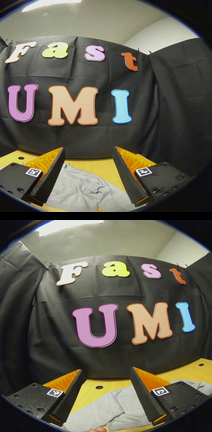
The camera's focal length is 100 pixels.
How far away from the viewer does point <111, 177> sit?
Options: 15.8 inches | 10.8 inches | 23.0 inches | 7.4 inches
Answer: 15.8 inches
distance point <111, 177> and point <140, 99>
Options: 31.1 inches | 44.8 inches
Answer: 31.1 inches
Depth to point <87, 135>, please.
Options: 44.2 inches | 26.3 inches | 74.3 inches
Answer: 26.3 inches
Along the viewing direction, how far away is point <96, 168>?
Options: 7.9 inches | 12.7 inches | 20.4 inches
Answer: 20.4 inches
what is distance of point <140, 99> to the camera
Options: 17.9 inches | 25.1 inches | 49.8 inches | 35.4 inches
Answer: 35.4 inches
